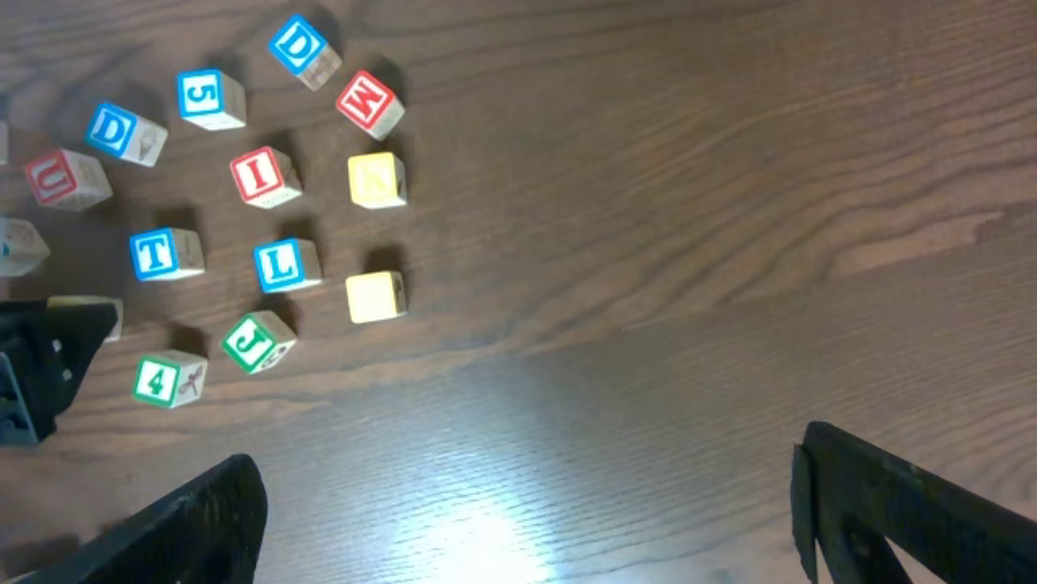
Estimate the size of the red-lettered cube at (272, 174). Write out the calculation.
Actual size ≈ 3.7 cm
Edges: (239, 188), (292, 167)
Size in pixels = √((292 − 239)² + (188 − 167)²) = 57 px
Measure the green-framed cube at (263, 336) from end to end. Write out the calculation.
Actual size ≈ 3.8 cm
Edges: (238, 362), (280, 320)
Size in pixels = √((280 − 238)² + (362 − 320)²) = 59 px
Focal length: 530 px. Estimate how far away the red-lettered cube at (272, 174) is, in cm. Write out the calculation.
Depth = focal length × actual size ÷ size in pixels = 530 × 3.7 ÷ 57 = 34.4 cm
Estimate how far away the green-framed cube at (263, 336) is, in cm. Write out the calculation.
Depth = focal length × actual size ÷ size in pixels = 530 × 3.8 ÷ 59 = 34.1 cm
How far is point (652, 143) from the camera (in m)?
0.369
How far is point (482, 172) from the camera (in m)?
0.373
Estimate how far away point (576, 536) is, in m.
0.374
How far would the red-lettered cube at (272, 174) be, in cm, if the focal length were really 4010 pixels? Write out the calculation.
Depth = focal length × actual size ÷ size in pixels = 4010 × 3.7 ÷ 57 = 260.3 cm
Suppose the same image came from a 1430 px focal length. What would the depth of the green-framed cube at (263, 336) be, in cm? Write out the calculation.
Depth = focal length × actual size ÷ size in pixels = 1430 × 3.8 ÷ 59 = 92.1 cm
